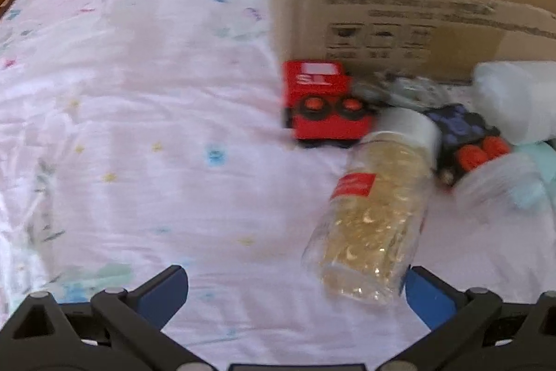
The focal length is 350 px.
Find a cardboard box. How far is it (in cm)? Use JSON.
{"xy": [335, 7], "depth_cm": 17.0}
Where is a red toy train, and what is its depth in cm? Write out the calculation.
Position in the image: (322, 113)
Endpoints: (285, 104), (364, 103)
Size in pixels = sqrt((364 - 285)^2 + (104 - 103)^2) = 79 px
Real size: about 4.4 cm
Distance from the camera = focal length * real size / size in pixels = 350 * 4.4 / 79 = 19.5 cm
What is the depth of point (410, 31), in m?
0.188
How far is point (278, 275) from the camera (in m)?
0.165
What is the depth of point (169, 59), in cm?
23.0
